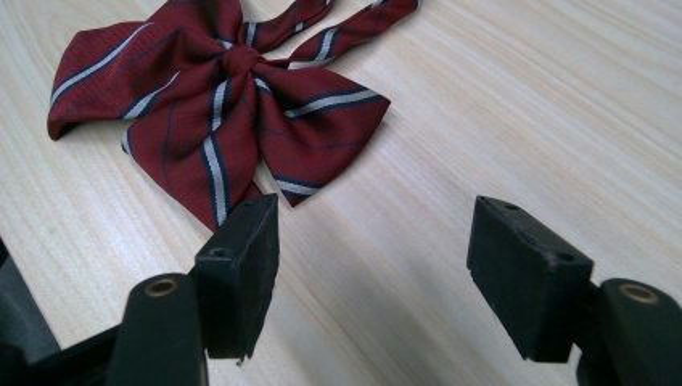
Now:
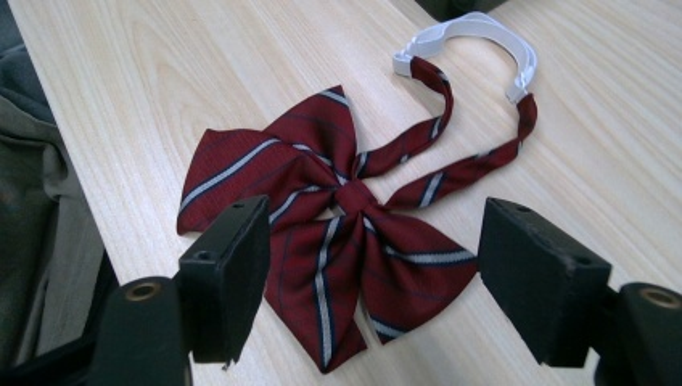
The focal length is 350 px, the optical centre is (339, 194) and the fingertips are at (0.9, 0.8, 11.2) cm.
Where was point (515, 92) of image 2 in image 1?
out of view
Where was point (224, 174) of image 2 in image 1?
[98, 65]
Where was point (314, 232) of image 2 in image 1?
[200, 100]
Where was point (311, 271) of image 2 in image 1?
[198, 137]
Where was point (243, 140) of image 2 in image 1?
[119, 31]
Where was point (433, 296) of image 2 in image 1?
[343, 143]
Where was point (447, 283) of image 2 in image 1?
[356, 126]
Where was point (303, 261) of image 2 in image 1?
[189, 130]
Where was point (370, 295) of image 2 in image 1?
[271, 154]
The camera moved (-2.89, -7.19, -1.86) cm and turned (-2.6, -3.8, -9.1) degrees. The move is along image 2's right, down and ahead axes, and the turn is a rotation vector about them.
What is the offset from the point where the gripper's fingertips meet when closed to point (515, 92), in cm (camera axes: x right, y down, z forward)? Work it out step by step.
Same point in image 1: out of view, so can't triangulate
Estimated depth ≈ 19.6 cm
Right of the camera = (x - centre x) × depth / focal length = (515 - 339) × 19.6 / 350 = 9.9 cm
Down from the camera = (y - centre y) × depth / focal length = (92 - 194) × 19.6 / 350 = -5.7 cm
From the fingertips = (right, down, depth) - fingertips = (9.9, -5.7, 19.6) - (0.9, 0.8, 11.2) = (9.0, -6.5, 8.4) cm
Would closing now pinch that exact spot? no
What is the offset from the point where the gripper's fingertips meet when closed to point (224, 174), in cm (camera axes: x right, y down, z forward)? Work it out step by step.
Same point in image 1: (98, 65)
Lens distortion: small
Without the rotation = (98, 65) rotated by (2.6, 3.8, 9.1) degrees = (150, 18)
Disparity in y = 18 - 174 = -156 px
Pixels from centre = 18 - 194 = -176 px
Depth = (focal length × move down - pixels from centre × move ahead) / disparity = (350 × (-7.19) - (-176) × (-1.86)) / (-156) = (-2516.5 - 327.36) / (-156) = -2843.86 / (-156) = 18.2 cm
Right of the camera = (x - centre x) × depth / focal length = (224 - 339) × 18.2 / 350 = -6.0 cm
Down from the camera = (y - centre y) × depth / focal length = (174 - 194) × 18.2 / 350 = -1.0 cm
From the fingertips = (right, down, depth) - fingertips = (-6.0, -1.0, 18.2) - (0.9, 0.8, 11.2) = (-6.9, -1.8, 7.0) cm
Would closing now pinch that exact spot? no
